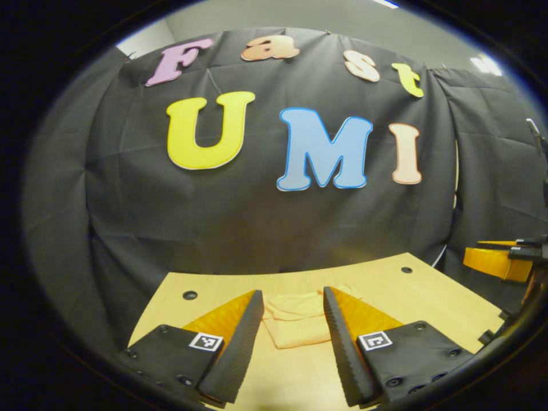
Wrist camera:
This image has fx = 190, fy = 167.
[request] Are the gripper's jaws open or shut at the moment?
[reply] The gripper is open, with a clear gap between its two fingers.
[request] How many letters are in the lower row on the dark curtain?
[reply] Three letters.
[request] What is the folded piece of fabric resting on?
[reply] The folded fabric is lying on the light wooden table.
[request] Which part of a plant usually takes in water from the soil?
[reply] The roots.
[request] Tell me how far into the scene the pale orange shirt seen at x=295, y=320 sits, measured from the camera. Roughly is fine.
[reply] 41 centimetres.
